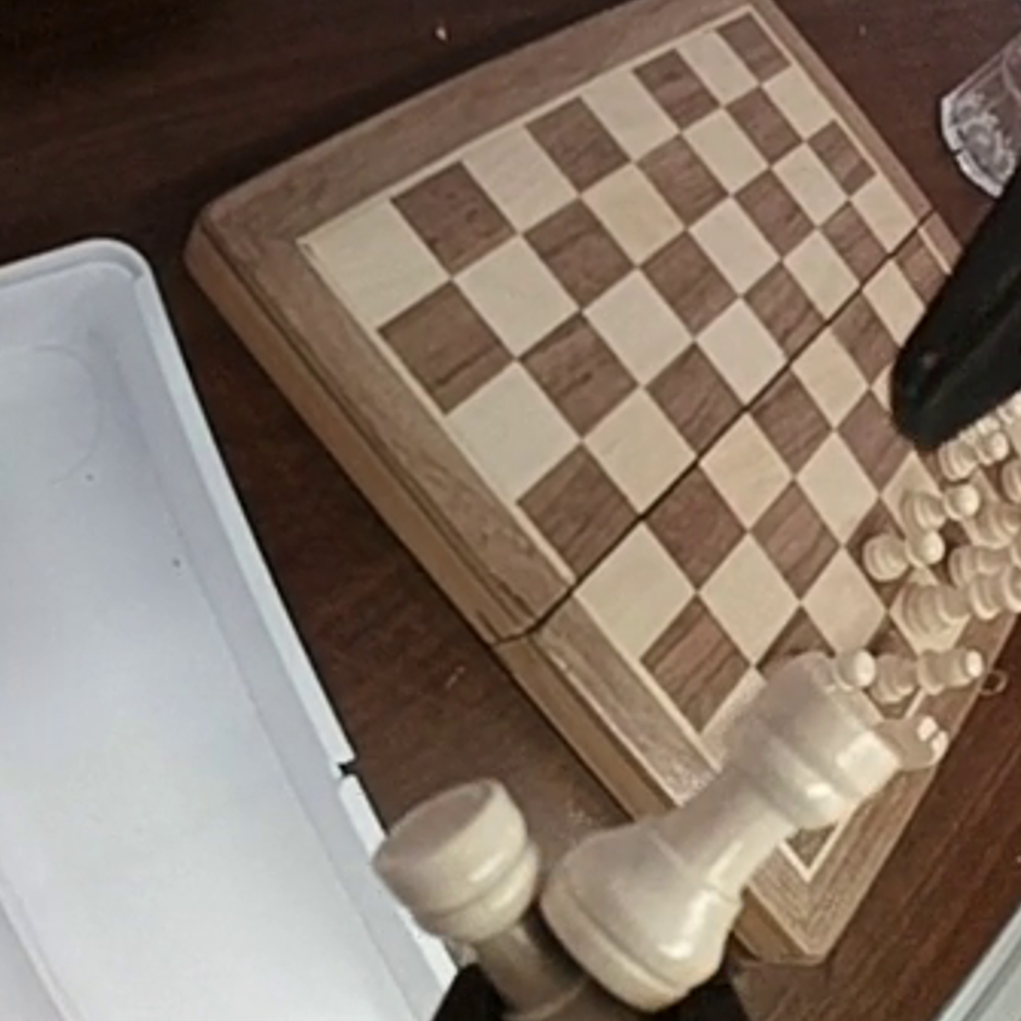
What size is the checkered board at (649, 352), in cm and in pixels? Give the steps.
True span ≈ 23.3 cm
Opposite edges: (445, 86), (875, 648)
Span in the image = √((875 − 445)² + (648 − 86)²) = 708 px
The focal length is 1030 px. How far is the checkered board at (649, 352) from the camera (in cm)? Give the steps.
Depth = focal length × true span / span in the image = 1030 × 23.3 / 708 = 33.9 cm
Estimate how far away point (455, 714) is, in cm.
28.0
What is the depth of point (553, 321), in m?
0.30
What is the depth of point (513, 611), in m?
0.27
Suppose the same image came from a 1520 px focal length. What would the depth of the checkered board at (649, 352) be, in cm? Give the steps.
Depth = focal length × true span / span in the image = 1520 × 23.3 / 708 = 50.0 cm
